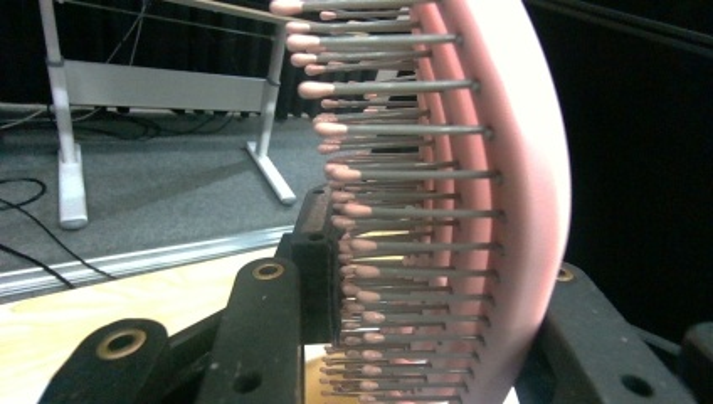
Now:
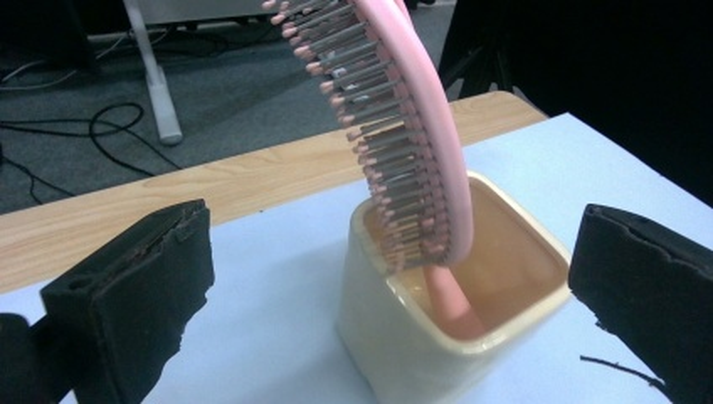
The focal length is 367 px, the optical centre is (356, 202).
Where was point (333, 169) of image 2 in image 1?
hidden
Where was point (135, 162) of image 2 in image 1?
[20, 246]
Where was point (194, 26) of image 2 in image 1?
[126, 109]
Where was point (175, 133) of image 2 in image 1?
[80, 217]
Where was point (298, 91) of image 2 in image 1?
[226, 184]
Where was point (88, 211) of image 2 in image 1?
out of view
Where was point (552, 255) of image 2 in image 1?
out of view
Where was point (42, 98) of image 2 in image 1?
out of view
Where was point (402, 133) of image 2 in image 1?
moved
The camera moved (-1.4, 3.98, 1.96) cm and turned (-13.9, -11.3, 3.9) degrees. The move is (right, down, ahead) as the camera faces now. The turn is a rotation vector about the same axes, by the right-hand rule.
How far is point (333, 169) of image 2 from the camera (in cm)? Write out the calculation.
Match in image 1: hidden, so can't triangulate
Estimated depth ≈ 37.3 cm
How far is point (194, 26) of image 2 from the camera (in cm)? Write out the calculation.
Match in image 1: (126, 109)
Lens distortion: small
Corrected for the turn = (126, 109) rotated by (13.9, 11.3, -3.9) degrees = (194, 35)
Parallax in y = 35 - 26 = 9 px, too small to triangulate
Estimated depth ≈ 176.3 cm
